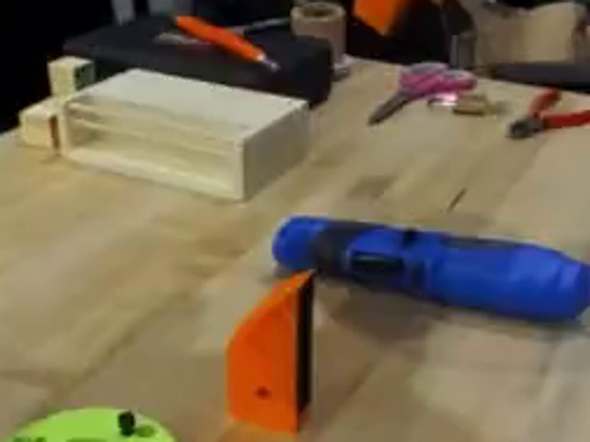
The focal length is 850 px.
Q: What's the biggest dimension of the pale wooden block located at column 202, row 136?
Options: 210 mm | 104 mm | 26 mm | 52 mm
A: 210 mm
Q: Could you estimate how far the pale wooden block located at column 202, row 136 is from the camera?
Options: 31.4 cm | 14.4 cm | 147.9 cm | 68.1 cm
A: 68.1 cm
